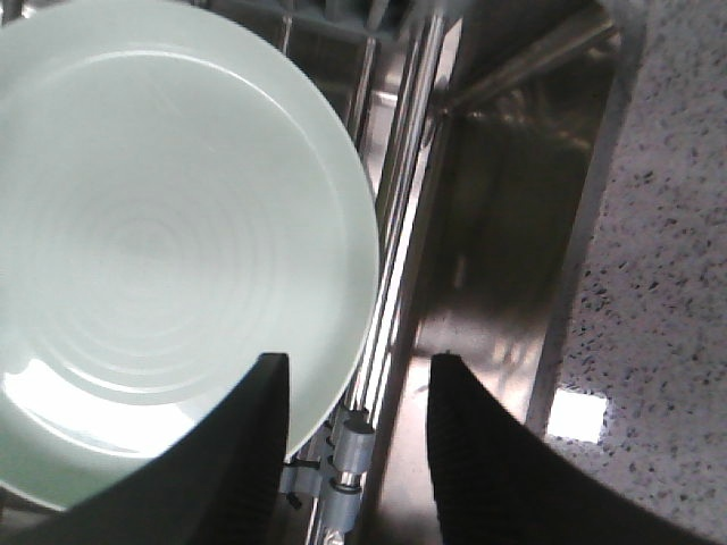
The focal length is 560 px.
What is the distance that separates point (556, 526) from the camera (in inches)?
2.43

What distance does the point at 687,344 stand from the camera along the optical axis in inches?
7.28

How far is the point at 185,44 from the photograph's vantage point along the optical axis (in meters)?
0.206

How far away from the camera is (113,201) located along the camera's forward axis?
216 millimetres

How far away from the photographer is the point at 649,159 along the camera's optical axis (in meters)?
0.178

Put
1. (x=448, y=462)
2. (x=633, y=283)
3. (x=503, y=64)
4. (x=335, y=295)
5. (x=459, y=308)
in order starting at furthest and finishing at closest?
(x=459, y=308), (x=503, y=64), (x=335, y=295), (x=633, y=283), (x=448, y=462)

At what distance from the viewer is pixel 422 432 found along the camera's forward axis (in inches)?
10.95

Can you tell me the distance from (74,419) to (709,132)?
24.2 cm

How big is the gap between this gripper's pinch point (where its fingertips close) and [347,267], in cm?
8.8

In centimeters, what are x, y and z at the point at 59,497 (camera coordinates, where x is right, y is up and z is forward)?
(-10.7, -8.7, 20.1)

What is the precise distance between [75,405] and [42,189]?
0.083m

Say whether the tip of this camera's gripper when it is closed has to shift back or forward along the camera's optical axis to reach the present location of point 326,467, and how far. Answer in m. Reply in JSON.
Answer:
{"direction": "forward", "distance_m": 0.080}

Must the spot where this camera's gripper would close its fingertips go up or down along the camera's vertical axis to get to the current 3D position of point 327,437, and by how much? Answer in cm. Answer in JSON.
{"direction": "down", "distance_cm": 3.6}

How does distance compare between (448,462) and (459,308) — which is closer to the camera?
(448,462)

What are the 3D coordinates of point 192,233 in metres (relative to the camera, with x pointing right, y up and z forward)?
(-0.065, 0.008, 0.216)

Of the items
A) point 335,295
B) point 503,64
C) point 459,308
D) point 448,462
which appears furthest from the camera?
point 459,308

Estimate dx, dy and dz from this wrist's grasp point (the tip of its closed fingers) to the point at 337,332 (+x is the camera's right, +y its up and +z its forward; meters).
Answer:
(-0.009, 0.002, 0.083)

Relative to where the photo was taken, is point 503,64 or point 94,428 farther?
point 503,64

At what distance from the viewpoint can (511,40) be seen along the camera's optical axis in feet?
0.700

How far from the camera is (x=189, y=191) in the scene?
215mm

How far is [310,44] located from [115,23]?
74mm

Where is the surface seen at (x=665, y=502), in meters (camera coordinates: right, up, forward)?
(0.102, -0.084, 0.190)

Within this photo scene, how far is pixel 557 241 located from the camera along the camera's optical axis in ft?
0.640

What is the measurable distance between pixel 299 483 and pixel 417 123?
0.167 metres

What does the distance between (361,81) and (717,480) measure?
19.8 centimetres

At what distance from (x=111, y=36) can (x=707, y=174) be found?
8.24 inches

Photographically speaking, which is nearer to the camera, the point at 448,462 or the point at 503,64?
the point at 448,462
